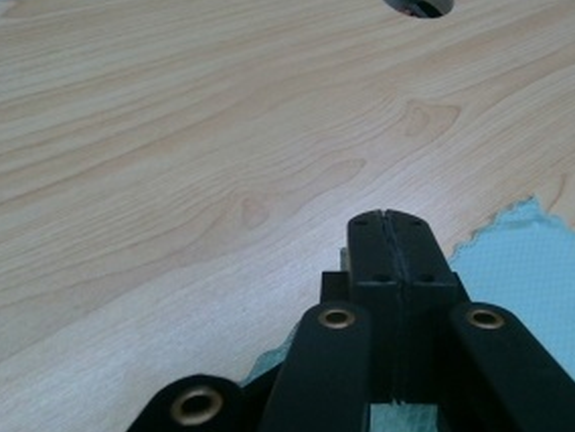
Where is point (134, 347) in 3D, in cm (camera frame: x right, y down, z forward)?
(-5.3, 4.6, 16.1)

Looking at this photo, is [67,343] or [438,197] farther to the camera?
[438,197]

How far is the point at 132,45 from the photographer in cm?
24.0

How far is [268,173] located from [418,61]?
0.383 ft

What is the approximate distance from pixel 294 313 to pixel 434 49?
7.09 inches

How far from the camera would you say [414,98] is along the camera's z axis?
23.0 centimetres

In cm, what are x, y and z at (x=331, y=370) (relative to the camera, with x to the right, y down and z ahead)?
(0.6, 2.2, 6.1)

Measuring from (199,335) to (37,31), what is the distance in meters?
0.184

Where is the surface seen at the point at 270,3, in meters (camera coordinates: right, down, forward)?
(-0.009, -0.126, 0.265)

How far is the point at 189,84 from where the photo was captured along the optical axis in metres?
0.228

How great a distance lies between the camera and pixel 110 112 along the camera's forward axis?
0.216 metres

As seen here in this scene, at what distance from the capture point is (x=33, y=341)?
6.36 inches

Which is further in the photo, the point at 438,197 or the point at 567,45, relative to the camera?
the point at 567,45

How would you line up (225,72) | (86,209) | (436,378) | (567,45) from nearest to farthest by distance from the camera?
(436,378) < (86,209) < (225,72) < (567,45)

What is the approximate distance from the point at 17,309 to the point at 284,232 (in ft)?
0.328

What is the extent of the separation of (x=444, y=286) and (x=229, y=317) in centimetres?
10.4

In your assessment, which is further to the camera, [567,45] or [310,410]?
[567,45]

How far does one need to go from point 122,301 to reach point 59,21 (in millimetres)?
164

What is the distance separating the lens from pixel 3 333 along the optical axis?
0.163m

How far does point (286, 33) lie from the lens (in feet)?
0.826

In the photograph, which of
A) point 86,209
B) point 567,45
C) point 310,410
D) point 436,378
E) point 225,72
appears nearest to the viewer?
point 310,410

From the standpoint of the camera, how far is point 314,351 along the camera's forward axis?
0.214 feet

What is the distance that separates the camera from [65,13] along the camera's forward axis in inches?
9.84
